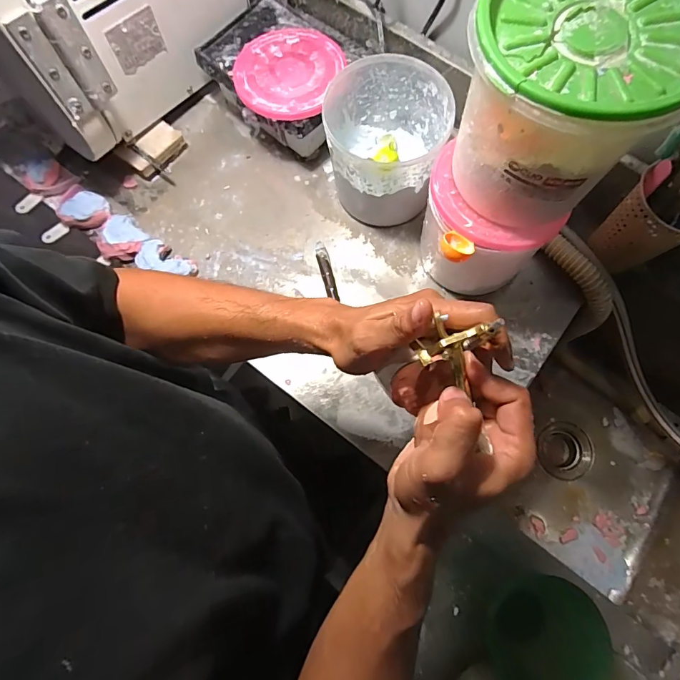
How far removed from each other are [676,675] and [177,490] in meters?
0.563

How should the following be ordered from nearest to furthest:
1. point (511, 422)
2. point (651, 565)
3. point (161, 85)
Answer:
point (511, 422), point (161, 85), point (651, 565)

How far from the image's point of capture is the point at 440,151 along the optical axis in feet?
1.464

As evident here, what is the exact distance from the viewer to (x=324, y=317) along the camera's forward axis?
32.7 centimetres

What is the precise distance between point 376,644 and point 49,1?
2.036 ft

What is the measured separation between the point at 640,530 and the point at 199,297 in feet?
2.859

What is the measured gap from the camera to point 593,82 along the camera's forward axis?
26.9 cm

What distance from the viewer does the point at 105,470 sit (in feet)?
0.812

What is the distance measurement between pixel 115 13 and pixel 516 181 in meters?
0.511

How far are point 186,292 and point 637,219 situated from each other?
19.88 inches

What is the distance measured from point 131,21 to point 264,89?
0.169 metres

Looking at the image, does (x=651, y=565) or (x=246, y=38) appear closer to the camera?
(x=246, y=38)

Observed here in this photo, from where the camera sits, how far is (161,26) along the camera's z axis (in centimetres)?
54.0

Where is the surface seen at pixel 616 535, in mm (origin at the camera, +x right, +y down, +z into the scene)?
(521, 367, 738)

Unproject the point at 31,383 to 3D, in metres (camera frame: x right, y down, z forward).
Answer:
(-0.160, 0.022, 0.223)

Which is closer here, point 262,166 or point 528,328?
point 528,328

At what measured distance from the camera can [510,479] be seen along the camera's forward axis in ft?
0.790

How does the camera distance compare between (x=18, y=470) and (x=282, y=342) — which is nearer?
(x=18, y=470)

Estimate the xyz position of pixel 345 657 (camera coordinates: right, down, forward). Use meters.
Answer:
(0.005, 0.226, 0.296)

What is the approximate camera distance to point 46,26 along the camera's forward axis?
40.9 centimetres

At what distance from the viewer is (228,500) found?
0.360 meters

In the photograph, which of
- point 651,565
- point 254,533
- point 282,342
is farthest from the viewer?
point 651,565

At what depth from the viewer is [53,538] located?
0.661 ft
